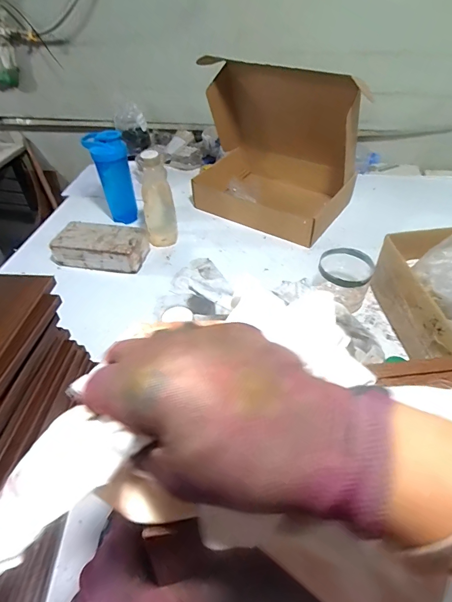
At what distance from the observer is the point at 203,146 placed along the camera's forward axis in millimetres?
1276

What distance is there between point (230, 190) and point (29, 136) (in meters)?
0.999

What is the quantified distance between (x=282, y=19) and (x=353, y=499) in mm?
1373

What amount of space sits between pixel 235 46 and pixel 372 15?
411 millimetres

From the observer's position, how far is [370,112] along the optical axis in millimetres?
1187

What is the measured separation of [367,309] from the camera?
30.54 inches

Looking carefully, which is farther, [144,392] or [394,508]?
[144,392]

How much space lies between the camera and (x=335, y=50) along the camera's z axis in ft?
3.724

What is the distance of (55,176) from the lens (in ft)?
5.575

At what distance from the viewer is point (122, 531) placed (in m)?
0.230

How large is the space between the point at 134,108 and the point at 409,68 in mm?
836

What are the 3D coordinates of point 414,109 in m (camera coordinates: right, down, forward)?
(0.577, -0.586, 1.156)

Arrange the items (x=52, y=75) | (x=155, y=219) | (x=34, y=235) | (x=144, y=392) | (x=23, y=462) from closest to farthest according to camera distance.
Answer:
(x=144, y=392)
(x=23, y=462)
(x=155, y=219)
(x=34, y=235)
(x=52, y=75)

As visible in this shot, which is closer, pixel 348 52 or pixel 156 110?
pixel 348 52

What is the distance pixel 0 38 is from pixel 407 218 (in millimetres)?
1371

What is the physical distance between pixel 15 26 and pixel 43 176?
2.058ft

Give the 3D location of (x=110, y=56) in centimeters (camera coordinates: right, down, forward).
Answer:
(-38.9, -82.4, 126.8)

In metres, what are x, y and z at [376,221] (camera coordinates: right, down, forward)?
(0.409, -0.216, 1.027)

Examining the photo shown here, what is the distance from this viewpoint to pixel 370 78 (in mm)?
1138

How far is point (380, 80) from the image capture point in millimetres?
1134

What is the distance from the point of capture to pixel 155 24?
119.0 centimetres

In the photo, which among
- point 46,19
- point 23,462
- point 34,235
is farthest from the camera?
point 46,19

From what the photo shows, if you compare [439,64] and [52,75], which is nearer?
[439,64]
